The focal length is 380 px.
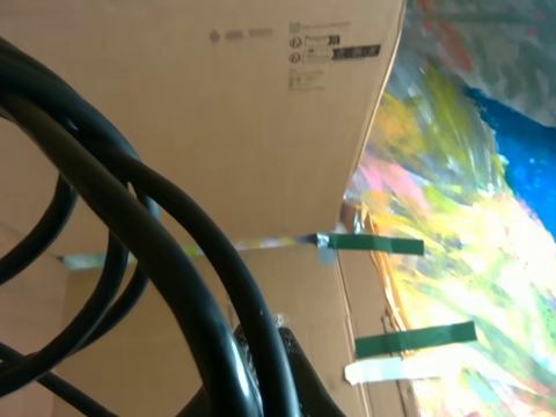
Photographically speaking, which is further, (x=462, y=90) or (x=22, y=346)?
(x=462, y=90)

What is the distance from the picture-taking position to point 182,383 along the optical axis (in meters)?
0.89

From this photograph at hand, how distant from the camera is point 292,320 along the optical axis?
37.48 inches

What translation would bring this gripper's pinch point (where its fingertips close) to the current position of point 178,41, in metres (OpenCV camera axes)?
(-0.119, -0.240, 0.363)

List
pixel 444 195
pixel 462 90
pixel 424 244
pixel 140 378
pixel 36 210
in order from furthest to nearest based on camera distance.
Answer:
1. pixel 462 90
2. pixel 444 195
3. pixel 424 244
4. pixel 140 378
5. pixel 36 210

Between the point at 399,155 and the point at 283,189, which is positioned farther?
the point at 399,155

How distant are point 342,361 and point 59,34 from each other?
850mm

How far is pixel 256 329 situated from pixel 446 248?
105.6 cm

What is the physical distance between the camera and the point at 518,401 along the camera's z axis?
2.828 feet

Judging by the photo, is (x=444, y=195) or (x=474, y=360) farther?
(x=444, y=195)

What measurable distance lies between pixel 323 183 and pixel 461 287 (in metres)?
0.49

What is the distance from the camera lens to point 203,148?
2.113ft

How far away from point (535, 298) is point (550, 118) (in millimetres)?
613

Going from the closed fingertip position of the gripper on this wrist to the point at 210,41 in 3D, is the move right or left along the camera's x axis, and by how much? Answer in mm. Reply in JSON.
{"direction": "left", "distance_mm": 81}

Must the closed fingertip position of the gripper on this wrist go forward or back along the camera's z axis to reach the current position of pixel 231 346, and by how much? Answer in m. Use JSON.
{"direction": "back", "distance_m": 0.027}

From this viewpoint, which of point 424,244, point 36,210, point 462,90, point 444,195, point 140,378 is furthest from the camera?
point 462,90

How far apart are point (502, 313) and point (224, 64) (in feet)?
2.94

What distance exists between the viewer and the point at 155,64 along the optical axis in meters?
0.48

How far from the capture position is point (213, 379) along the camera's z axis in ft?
0.21

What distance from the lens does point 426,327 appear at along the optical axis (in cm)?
93.5

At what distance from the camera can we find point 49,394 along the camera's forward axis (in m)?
0.87

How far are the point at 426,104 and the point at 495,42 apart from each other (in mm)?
419

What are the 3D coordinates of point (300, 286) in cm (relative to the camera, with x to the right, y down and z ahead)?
(5.8, 20.4, 98.9)

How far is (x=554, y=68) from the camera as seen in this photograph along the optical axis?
131.0cm

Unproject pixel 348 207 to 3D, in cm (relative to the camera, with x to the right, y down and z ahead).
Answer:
(19.9, -0.2, 108.3)

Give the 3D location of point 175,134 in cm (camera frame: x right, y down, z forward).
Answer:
(-16.5, -11.9, 60.3)

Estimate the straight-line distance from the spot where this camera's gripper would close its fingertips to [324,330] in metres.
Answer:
0.90
